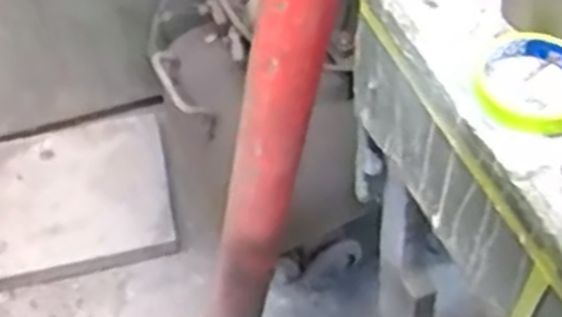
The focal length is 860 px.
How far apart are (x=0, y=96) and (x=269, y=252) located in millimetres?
691

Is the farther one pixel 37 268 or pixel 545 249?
pixel 37 268

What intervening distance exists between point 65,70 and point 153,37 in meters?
0.208

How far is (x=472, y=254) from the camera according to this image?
68.3 centimetres

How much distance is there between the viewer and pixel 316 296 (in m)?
1.356

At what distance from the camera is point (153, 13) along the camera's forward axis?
4.531 feet

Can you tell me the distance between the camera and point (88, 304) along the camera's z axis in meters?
1.369

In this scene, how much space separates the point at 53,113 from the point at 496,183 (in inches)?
42.83

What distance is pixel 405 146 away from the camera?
73.9 centimetres

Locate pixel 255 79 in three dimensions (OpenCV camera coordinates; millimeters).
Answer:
(-25, -77, 843)

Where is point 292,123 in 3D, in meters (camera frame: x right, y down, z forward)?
(0.012, -0.035, 0.876)

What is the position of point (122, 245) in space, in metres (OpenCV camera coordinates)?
(-0.257, 0.141, 1.408)

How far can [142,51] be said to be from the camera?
143.6cm

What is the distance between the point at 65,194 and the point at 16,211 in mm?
85

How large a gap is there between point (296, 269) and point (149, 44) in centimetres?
43.9

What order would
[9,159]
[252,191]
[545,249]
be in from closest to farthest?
1. [545,249]
2. [252,191]
3. [9,159]

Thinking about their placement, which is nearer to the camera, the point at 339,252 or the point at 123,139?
the point at 339,252

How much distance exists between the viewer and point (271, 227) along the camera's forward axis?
1001mm

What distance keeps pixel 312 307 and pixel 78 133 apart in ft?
1.715

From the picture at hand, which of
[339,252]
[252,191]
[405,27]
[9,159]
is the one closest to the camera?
[405,27]

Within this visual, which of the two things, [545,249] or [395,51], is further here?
[395,51]

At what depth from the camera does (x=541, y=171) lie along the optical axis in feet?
1.912

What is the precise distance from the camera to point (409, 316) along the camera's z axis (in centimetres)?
100.8
